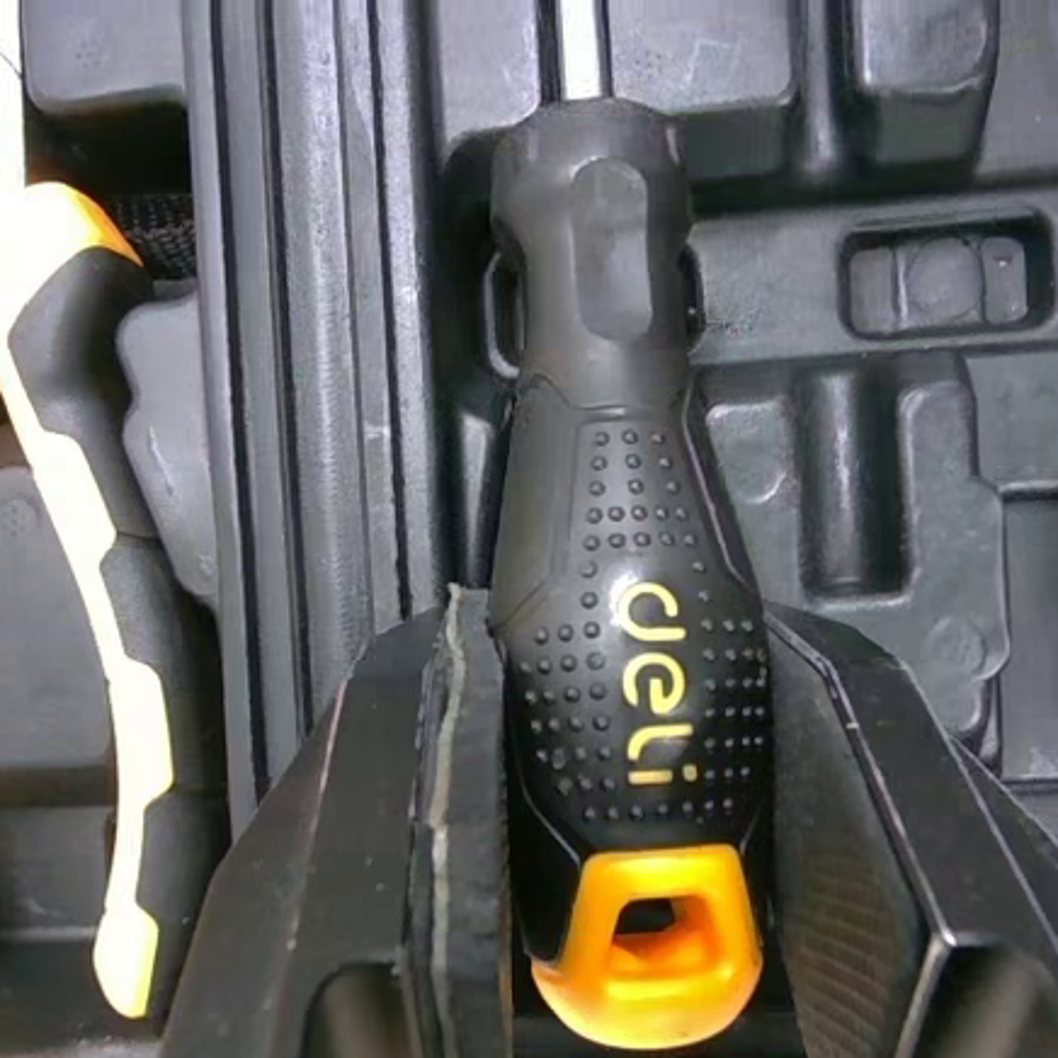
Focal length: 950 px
- The screwdriver located at column 624, row 658 width in mm?
= 23
- Guess how far the screwdriver located at column 624, row 658 is from the lens. (in mm)
= 78
- What's the physical length of the screwdriver located at column 624, row 658 in mm?
= 85
